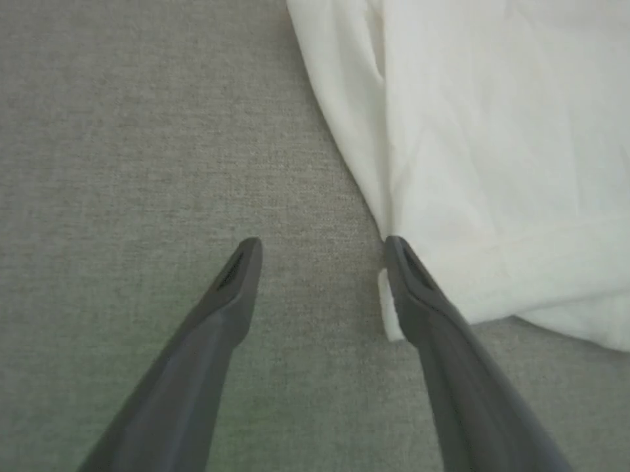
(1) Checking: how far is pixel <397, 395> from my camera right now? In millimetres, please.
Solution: Approximately 119mm
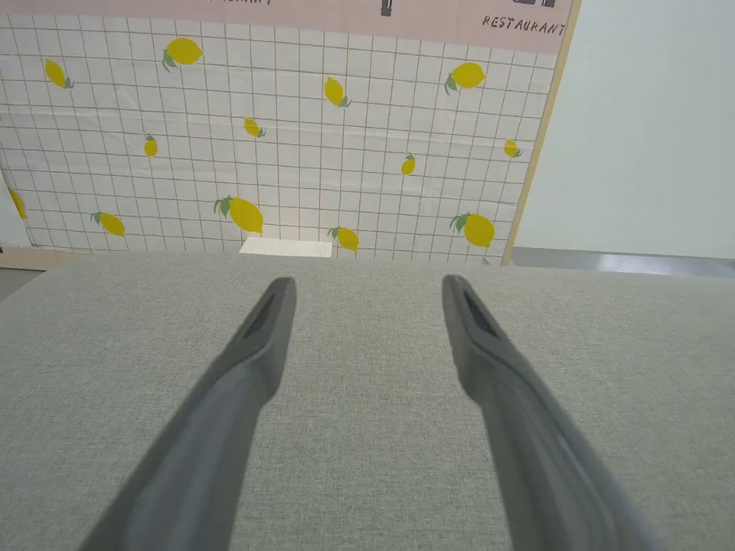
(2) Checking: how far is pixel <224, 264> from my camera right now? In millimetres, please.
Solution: Approximately 426mm
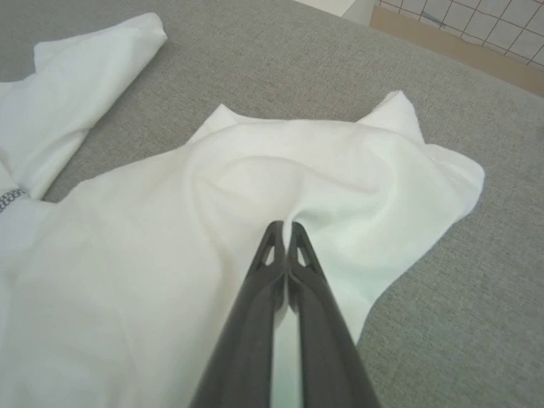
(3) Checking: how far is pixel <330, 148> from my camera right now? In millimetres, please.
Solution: Approximately 140mm
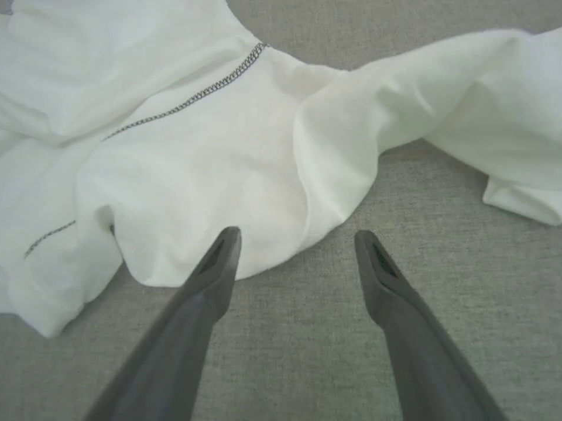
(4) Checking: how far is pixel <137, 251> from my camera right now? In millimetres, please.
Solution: Approximately 140mm
